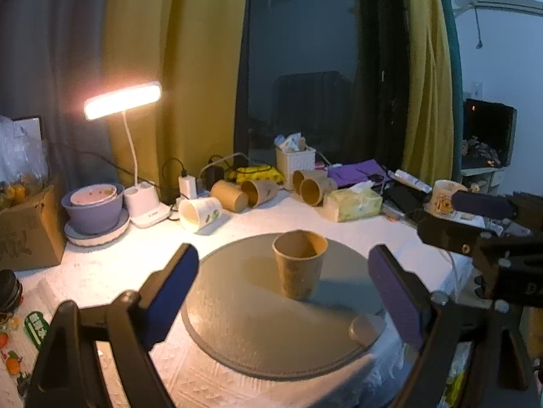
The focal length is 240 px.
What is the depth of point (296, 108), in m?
0.984
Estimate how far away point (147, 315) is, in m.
0.068
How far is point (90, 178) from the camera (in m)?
0.483
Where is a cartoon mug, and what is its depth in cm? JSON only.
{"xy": [444, 199], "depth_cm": 50.1}
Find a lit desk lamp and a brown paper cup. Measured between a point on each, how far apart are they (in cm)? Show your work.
Lit desk lamp: at (123, 101), depth: about 35.4 cm
Brown paper cup: at (300, 263), depth: about 28.8 cm
Difference across the image: about 39.7 cm
Depth difference = 35.4 - 28.8 = 6.6 cm
Distance = sqrt(difference across the image^2 + depth difference^2) = sqrt(39.7^2 + 6.6^2) = 40.2 cm
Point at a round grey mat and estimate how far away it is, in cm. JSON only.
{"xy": [243, 316], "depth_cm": 29.1}
